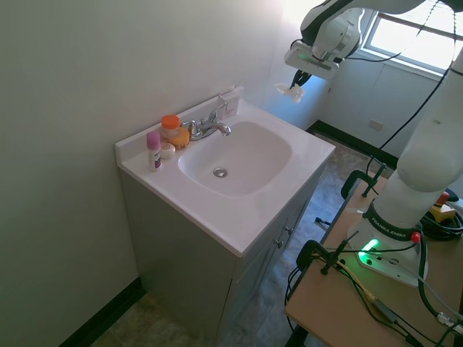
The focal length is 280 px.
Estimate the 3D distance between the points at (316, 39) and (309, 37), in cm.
2.0
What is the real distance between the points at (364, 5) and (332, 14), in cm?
8.4
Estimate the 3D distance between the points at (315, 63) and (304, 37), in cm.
19.4
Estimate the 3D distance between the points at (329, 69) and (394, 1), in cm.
39.6
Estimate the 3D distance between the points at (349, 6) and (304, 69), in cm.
32.3
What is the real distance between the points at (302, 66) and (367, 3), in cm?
34.8
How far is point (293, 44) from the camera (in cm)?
95.4
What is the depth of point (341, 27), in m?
0.80
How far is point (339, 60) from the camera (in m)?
0.97
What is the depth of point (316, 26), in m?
0.78
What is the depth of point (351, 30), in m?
0.81
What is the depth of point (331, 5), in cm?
72.4
